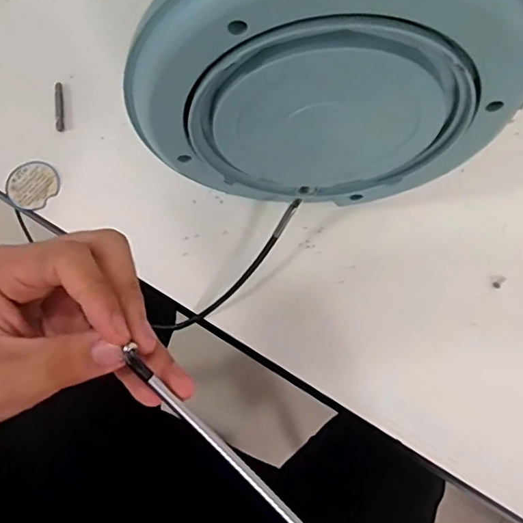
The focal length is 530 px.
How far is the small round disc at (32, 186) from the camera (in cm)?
45.2
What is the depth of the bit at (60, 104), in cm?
48.0
